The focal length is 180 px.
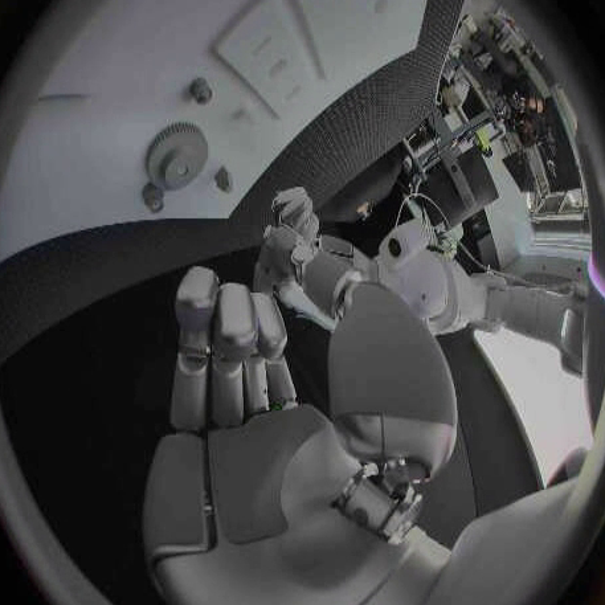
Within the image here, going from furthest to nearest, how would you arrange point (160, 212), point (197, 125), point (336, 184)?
point (336, 184), point (160, 212), point (197, 125)

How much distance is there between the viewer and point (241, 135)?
15.9 cm

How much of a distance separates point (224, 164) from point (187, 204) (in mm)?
63

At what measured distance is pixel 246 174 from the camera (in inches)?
8.91

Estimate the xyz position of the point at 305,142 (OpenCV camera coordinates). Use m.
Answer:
(0.005, -0.206, 0.243)

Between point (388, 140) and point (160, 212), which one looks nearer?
point (160, 212)

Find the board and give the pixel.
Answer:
(92,134)

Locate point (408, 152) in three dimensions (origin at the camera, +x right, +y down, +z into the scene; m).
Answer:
(0.636, -0.715, 0.819)

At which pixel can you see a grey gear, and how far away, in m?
(178, 158), 0.110 m

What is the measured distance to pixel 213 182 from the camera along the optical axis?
19.2 centimetres

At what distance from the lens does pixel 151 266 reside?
9.11 inches

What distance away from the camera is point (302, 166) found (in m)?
0.305

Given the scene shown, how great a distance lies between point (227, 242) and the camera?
1.256ft

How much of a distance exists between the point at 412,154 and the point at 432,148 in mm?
132

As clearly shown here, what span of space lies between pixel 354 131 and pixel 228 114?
266 millimetres

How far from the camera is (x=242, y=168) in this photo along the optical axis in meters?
0.210

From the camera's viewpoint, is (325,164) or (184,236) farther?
(325,164)

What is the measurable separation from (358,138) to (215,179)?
1.010ft

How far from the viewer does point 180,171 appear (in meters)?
0.122
